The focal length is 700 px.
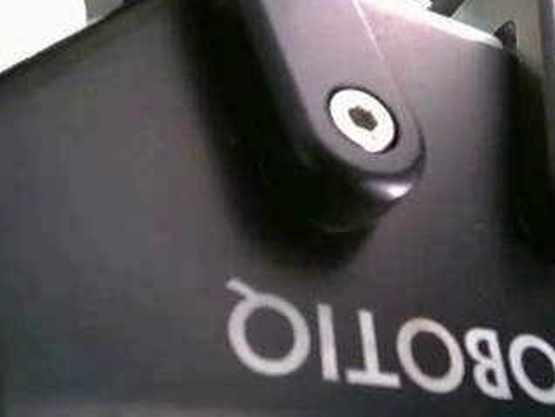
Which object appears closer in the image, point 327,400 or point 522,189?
point 327,400

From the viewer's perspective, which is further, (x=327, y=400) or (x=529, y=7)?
(x=529, y=7)

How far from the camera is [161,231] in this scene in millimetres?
67

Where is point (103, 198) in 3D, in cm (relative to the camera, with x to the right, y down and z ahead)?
(-1.7, -0.1, 6.7)

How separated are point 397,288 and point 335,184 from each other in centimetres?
1.4

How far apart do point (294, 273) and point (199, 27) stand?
0.033 meters

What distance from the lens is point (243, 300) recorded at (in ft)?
0.220

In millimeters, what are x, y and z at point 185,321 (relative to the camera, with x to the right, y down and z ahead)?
(-8, 10, 64)

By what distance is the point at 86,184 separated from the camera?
0.067 m

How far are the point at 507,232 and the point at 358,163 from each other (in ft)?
0.085

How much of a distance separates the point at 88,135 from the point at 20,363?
24 mm

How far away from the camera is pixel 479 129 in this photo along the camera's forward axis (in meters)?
0.092

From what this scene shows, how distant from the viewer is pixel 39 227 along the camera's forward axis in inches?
2.49

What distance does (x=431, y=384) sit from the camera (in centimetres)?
7.0

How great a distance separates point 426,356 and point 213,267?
0.024m

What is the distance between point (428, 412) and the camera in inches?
2.68

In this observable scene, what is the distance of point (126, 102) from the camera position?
0.074 m

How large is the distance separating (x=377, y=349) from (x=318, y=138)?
0.072 feet

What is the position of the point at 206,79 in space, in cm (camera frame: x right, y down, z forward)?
(-0.8, -1.5, 7.9)

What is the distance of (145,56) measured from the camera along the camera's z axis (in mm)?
78

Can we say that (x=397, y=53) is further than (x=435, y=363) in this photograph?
Yes
